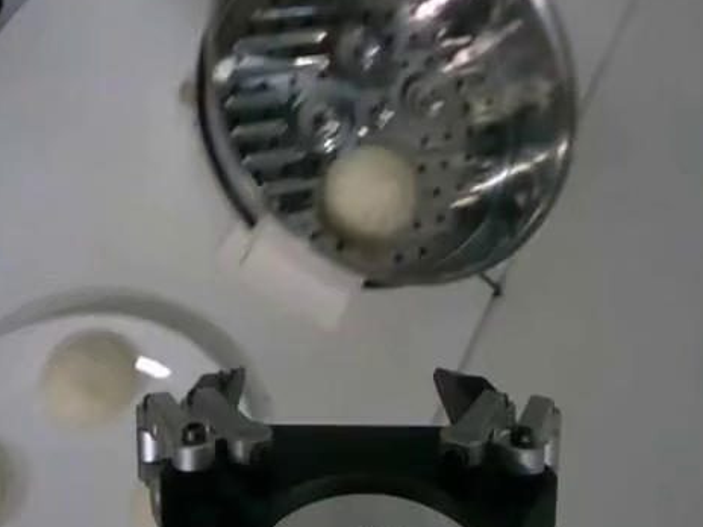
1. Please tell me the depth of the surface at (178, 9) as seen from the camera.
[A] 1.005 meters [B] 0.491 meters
B
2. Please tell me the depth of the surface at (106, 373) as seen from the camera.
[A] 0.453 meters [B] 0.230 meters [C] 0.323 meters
A
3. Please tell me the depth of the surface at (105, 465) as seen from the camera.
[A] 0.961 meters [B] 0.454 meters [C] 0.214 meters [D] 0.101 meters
B
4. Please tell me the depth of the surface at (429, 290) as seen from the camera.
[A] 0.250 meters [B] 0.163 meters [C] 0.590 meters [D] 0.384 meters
C
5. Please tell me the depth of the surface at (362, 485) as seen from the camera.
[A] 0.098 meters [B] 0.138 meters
B
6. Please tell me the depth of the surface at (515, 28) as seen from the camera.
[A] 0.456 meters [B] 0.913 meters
A
